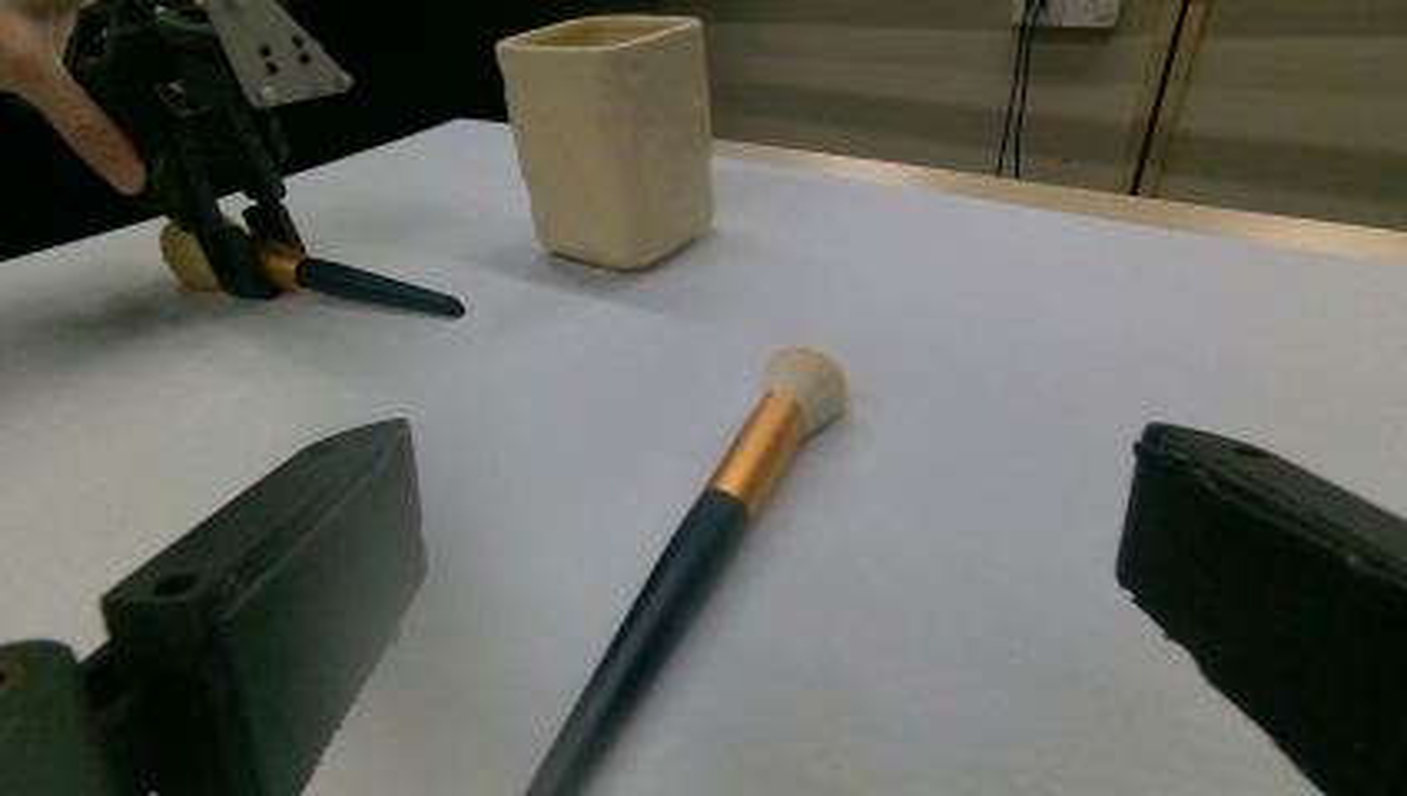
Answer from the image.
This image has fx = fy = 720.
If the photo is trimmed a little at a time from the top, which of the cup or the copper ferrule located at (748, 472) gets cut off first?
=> The cup.
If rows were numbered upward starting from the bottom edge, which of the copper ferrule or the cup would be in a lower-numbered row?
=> The copper ferrule.
